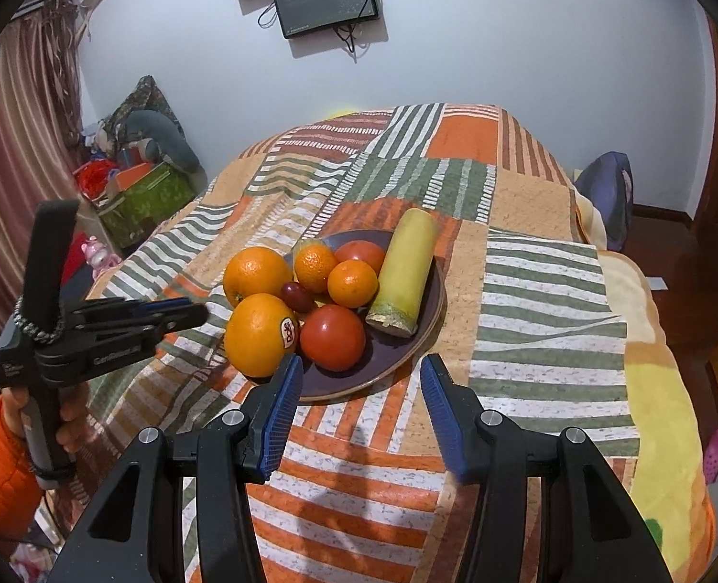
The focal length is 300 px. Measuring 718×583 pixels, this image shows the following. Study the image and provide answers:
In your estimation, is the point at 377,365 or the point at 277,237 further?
the point at 277,237

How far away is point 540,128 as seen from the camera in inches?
38.53

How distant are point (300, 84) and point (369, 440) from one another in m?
1.36

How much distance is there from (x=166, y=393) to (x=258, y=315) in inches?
5.44

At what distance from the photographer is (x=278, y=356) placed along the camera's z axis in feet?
0.64

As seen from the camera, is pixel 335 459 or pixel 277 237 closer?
pixel 335 459

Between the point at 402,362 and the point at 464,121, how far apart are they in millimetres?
500

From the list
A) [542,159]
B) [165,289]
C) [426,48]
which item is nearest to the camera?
[165,289]

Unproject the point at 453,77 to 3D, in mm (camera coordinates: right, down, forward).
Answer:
(384, -872, 927)

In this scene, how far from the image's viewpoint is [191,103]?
112.8 centimetres

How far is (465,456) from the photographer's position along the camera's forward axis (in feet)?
0.21

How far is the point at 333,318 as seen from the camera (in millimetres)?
194

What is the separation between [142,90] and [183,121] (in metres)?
0.34

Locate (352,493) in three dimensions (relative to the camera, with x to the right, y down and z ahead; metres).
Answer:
(-0.004, 0.111, 0.135)

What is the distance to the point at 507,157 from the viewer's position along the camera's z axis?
39.5 cm

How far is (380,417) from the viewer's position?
17.8 cm

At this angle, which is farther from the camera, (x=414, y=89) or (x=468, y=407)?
(x=414, y=89)

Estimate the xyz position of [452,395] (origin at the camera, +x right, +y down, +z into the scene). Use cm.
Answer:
(3.0, 3.4, 8.9)

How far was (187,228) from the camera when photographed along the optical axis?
44.4cm

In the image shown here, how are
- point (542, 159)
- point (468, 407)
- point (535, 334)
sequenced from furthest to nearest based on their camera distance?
point (542, 159) > point (535, 334) > point (468, 407)

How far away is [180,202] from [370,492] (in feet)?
5.63

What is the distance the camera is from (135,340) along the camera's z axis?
131 mm

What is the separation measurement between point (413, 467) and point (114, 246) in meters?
1.90
